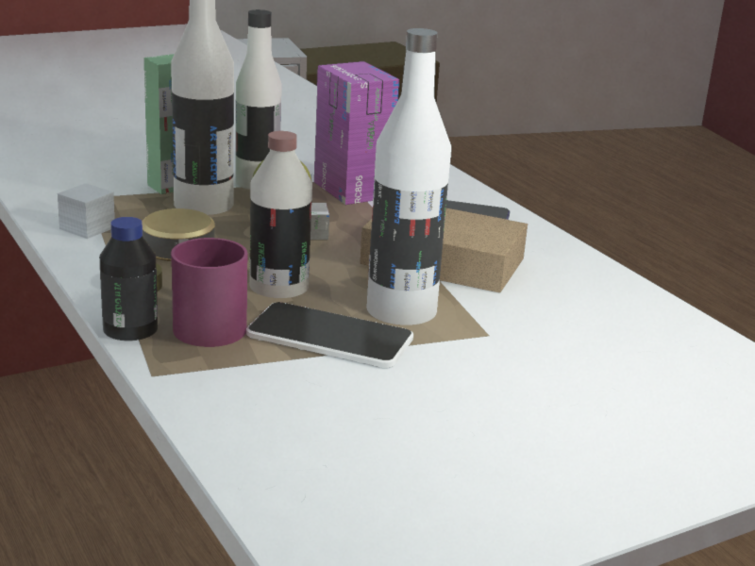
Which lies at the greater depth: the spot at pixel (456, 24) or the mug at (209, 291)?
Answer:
The spot at pixel (456, 24) is the farther one.
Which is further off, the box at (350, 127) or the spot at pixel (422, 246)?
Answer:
I think the box at (350, 127).
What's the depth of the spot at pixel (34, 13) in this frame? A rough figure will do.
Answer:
It's about 2.2 meters away.
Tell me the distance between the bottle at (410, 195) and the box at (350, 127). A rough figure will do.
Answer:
Best guess: 0.3 meters.
